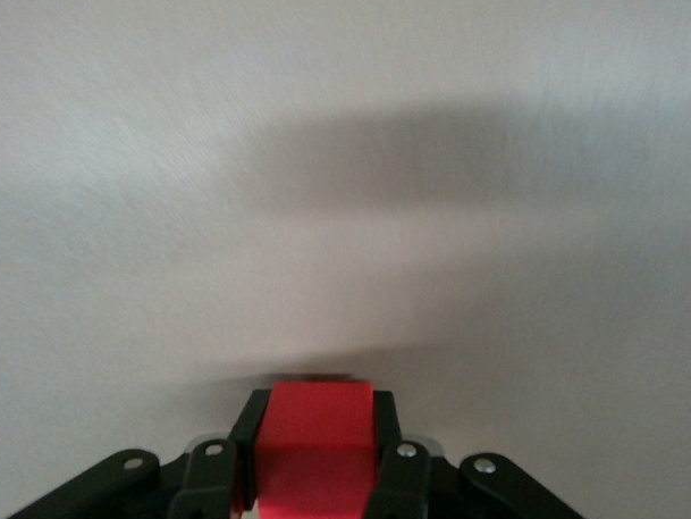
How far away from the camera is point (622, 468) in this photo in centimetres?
16.4

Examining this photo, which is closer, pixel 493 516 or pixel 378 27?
pixel 493 516

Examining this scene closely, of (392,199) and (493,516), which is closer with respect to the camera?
(493,516)

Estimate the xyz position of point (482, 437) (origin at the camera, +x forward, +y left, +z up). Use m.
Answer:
(0.162, -0.051, -0.067)

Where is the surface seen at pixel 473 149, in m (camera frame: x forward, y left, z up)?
(0.143, -0.042, 0.036)

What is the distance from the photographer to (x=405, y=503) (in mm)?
88

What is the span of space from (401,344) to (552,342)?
0.174 feet

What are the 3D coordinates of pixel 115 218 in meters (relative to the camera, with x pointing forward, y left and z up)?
(0.151, 0.079, 0.014)

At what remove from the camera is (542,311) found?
151 millimetres

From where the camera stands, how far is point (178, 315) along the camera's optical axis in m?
0.156

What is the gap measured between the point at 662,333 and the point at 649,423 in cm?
3.5

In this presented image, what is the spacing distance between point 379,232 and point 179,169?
0.069 m

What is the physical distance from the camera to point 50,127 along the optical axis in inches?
5.70

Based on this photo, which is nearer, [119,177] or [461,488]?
[461,488]

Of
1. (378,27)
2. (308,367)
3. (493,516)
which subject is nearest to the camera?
(493,516)

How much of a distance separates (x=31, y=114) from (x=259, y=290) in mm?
93

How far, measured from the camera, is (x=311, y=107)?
0.141 meters

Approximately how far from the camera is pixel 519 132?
0.465ft

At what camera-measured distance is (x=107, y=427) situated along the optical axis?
6.57 inches

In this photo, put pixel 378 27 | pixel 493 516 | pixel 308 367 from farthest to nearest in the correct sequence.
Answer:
pixel 308 367 > pixel 378 27 > pixel 493 516

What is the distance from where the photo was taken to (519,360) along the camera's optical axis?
154 mm

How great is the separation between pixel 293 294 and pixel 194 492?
7.1cm
